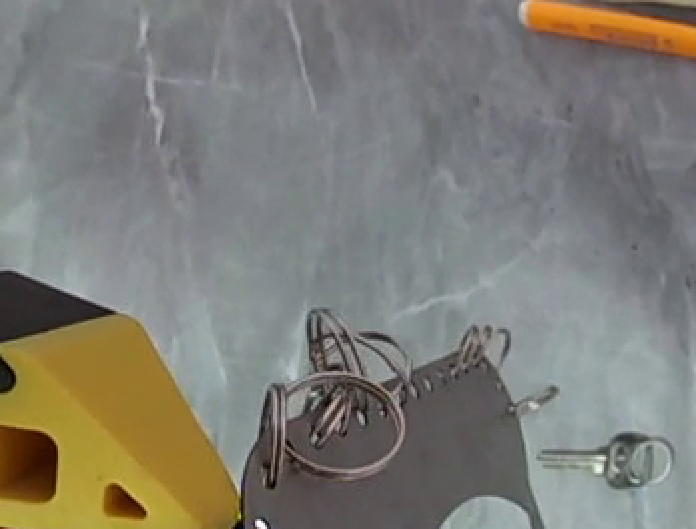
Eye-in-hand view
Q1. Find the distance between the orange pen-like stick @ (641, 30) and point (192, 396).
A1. 30.0 cm.

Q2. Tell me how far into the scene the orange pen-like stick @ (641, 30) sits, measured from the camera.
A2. 38.3 cm.

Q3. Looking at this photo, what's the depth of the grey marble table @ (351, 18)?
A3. 46.9 cm.

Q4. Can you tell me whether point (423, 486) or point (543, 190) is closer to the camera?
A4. Point (423, 486).

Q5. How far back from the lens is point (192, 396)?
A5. 44.6 cm.

